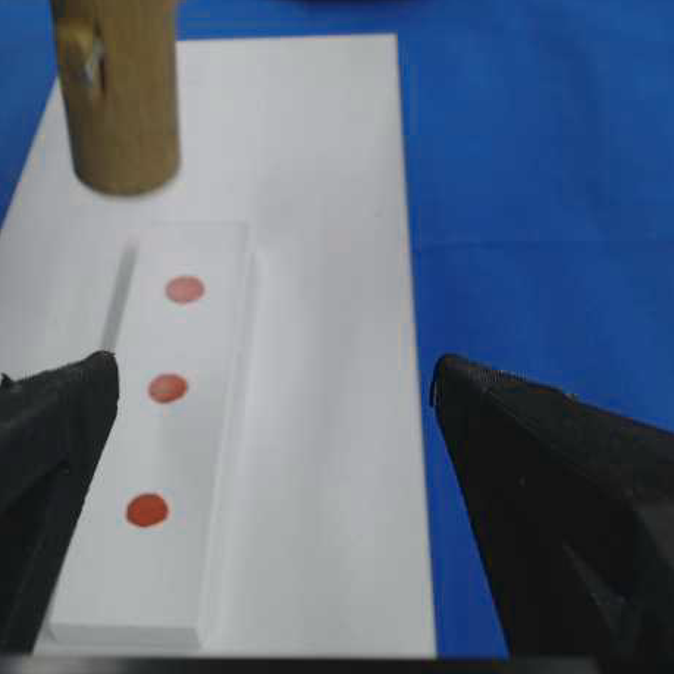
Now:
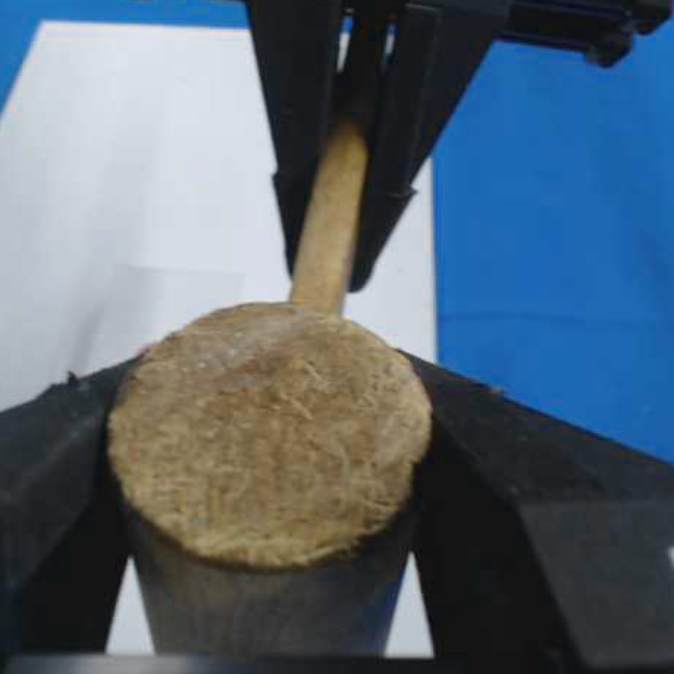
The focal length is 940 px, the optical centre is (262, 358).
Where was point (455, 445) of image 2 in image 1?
on the gripper
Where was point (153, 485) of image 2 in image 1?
moved
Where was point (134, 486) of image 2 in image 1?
moved
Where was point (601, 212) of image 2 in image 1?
[541, 145]
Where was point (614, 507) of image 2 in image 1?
on the gripper
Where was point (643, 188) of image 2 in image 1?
[578, 125]
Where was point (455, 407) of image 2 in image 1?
on the gripper
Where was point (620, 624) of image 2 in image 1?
on the gripper
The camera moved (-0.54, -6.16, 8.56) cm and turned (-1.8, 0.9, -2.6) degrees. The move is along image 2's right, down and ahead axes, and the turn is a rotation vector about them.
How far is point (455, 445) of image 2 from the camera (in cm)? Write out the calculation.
In image 1: it moves with the camera, so can't triangulate
Depth by eye ≈ 10.6 cm
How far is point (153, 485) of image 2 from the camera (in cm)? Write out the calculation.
In image 1: it moved, so can't triangulate
Depth by eye ≈ 11.0 cm
